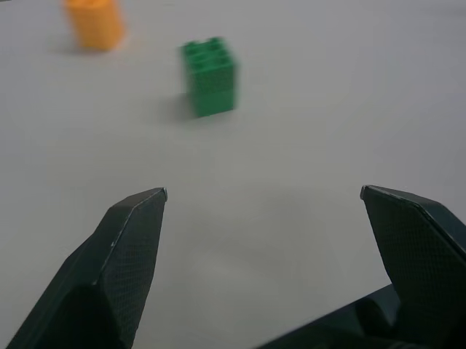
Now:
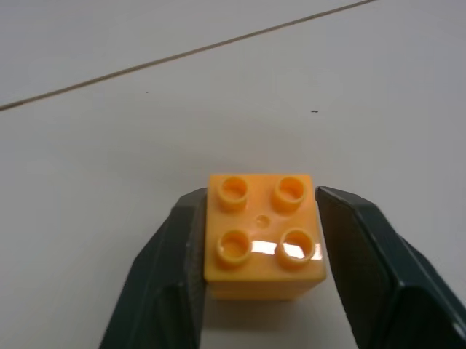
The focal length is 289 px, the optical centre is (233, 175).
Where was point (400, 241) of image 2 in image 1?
on the gripper
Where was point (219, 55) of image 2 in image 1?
out of view
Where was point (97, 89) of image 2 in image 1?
out of view
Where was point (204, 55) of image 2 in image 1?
out of view
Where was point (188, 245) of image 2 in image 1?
on the gripper
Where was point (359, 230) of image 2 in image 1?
on the gripper
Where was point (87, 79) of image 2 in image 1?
out of view
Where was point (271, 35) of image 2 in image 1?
out of view
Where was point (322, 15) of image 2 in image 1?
out of view
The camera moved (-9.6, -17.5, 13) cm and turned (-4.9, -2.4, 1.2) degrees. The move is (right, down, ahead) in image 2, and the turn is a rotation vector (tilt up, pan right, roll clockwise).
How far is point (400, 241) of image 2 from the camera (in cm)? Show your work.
Same point in image 1: it moves with the camera, so can't triangulate
Estimated depth ≈ 6.4 cm
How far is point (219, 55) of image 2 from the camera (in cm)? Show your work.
Same point in image 1: out of view, so can't triangulate
Estimated depth ≈ 17.6 cm
